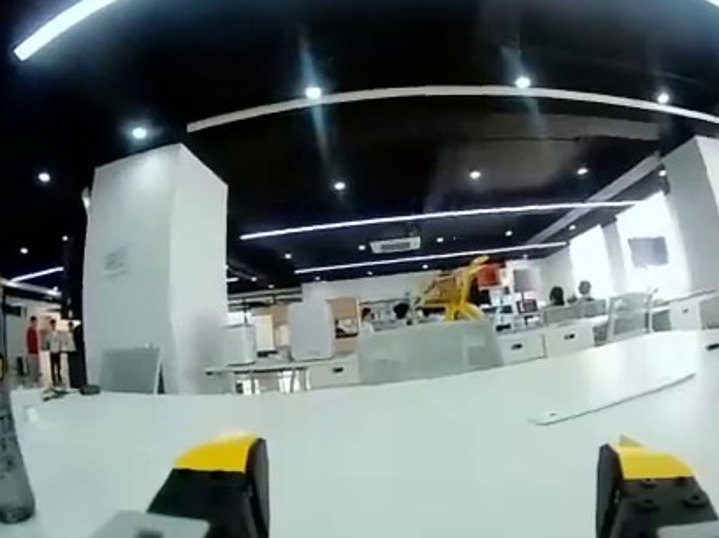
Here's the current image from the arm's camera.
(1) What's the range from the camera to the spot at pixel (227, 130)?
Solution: ~325.6 cm
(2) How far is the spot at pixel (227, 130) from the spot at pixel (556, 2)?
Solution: ~300.8 cm
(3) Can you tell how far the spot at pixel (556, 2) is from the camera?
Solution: ~180.5 cm
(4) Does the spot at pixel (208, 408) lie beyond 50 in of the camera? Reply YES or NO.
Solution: NO
